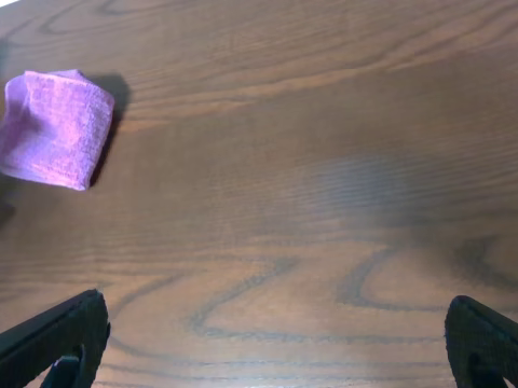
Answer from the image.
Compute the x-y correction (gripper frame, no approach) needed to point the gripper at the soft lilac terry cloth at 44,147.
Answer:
Left 27 cm / down 5 cm
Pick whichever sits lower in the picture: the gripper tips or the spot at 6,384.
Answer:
The spot at 6,384
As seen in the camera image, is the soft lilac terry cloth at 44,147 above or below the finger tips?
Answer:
Above
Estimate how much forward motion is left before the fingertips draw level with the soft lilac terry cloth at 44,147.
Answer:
32 cm
